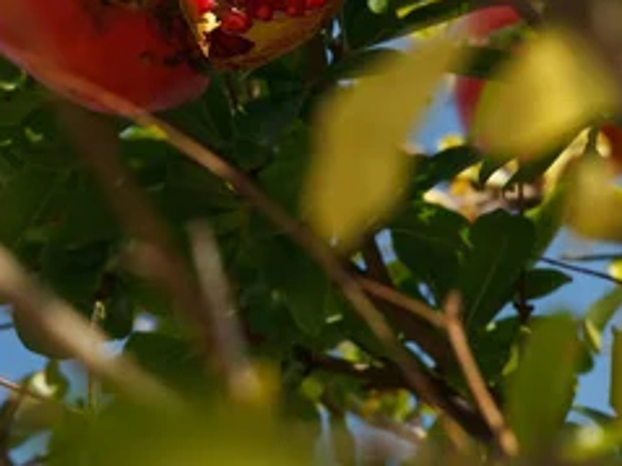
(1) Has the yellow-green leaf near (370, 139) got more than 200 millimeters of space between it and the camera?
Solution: Yes.
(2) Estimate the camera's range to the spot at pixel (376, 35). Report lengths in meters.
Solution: ~0.766 meters.
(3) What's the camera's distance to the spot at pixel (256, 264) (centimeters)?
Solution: ~74.0 centimeters.
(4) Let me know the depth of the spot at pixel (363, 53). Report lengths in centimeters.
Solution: ~76.0 centimeters.
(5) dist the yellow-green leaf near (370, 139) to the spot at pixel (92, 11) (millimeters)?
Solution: ~206 millimeters.
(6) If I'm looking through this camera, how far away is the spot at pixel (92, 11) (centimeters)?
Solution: ~67.8 centimeters.
